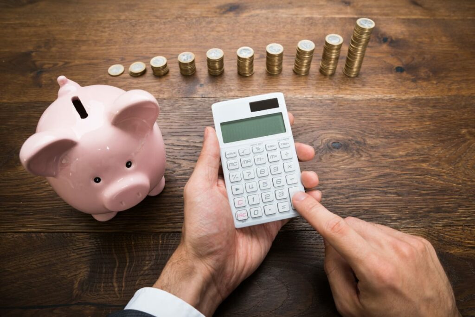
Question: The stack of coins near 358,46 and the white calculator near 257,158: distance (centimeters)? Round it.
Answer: 21 cm

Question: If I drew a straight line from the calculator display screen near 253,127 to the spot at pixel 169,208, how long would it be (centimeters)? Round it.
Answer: 12 cm

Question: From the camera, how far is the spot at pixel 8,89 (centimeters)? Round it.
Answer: 59 cm

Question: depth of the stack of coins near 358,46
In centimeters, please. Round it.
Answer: 57 cm

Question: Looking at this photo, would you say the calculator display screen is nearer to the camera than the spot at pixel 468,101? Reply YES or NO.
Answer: YES

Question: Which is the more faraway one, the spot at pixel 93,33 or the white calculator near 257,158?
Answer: The spot at pixel 93,33

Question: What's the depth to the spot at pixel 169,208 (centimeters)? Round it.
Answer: 49 cm

